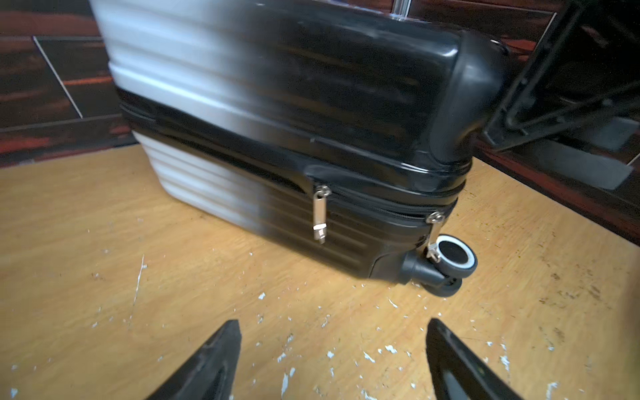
1. Checking: how far is the spot at pixel (x=421, y=295) from my camera right now?
A) 6.1 cm
B) 26.1 cm
C) 12.6 cm
B
2. Checking: how far is the spot at pixel (x=112, y=284) from my camera right now?
A) 9.1 cm
B) 5.7 cm
C) 14.5 cm
D) 23.0 cm
D
3. Checking: how far is the spot at pixel (x=479, y=281) from my camera right now?
A) 14.9 cm
B) 28.6 cm
B
4. Checking: how far is the spot at pixel (x=71, y=172) from my camera right now?
A) 21.9 cm
B) 34.1 cm
C) 14.0 cm
B
